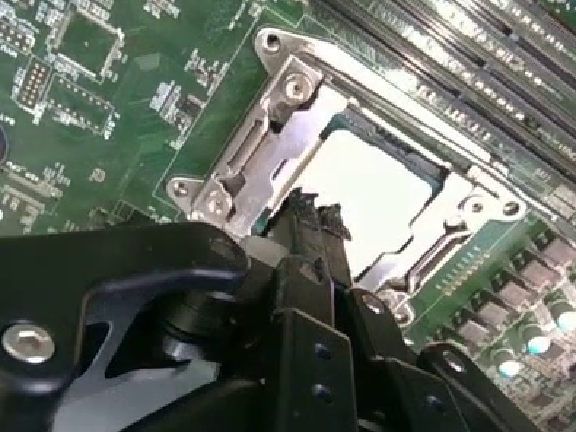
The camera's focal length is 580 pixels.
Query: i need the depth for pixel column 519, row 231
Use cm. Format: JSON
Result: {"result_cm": 19.7}
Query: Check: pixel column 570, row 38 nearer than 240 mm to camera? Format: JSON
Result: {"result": true}
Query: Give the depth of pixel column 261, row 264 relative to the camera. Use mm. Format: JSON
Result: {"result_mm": 123}
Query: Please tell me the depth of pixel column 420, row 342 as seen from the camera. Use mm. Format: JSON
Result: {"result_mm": 221}
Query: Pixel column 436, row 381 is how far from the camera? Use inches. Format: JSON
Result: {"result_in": 3.9}
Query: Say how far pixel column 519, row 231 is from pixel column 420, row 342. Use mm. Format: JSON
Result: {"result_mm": 56}
